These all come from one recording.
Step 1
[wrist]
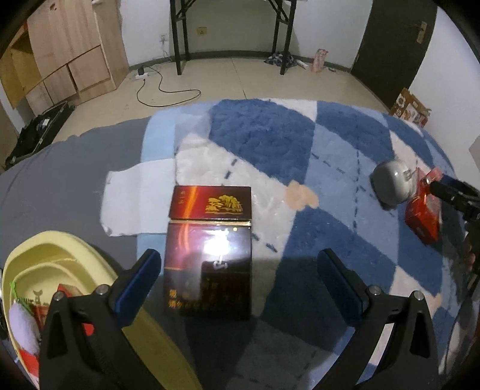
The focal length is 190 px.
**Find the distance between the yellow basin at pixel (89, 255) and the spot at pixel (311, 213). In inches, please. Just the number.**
6.6

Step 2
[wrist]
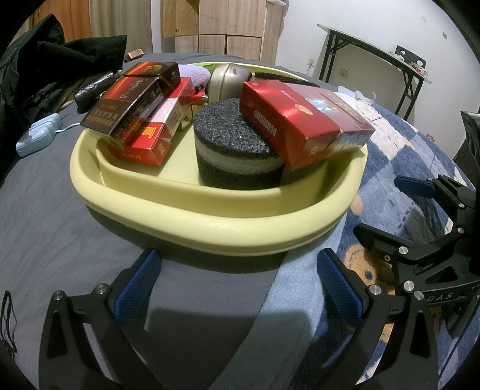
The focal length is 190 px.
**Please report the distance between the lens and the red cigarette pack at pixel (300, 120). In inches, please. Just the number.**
3.0

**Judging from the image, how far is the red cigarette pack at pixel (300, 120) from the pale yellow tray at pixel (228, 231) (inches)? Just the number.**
2.4

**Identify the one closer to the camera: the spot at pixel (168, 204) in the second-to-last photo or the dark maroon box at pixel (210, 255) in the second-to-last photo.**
dark maroon box at pixel (210, 255) in the second-to-last photo

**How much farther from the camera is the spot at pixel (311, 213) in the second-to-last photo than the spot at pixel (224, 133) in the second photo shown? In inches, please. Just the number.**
1.6

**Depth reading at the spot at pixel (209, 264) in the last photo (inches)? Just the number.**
4.3

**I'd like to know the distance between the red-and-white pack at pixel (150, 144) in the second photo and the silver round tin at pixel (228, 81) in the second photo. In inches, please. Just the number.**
3.0

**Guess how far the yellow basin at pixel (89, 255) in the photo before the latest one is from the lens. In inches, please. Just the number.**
3.6

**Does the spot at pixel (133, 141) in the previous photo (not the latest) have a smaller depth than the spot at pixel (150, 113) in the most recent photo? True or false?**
False

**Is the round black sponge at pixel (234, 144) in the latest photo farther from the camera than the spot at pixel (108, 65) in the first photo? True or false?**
False

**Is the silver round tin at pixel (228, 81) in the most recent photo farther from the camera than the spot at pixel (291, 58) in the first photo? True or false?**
False

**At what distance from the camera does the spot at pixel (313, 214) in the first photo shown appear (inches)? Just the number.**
5.5

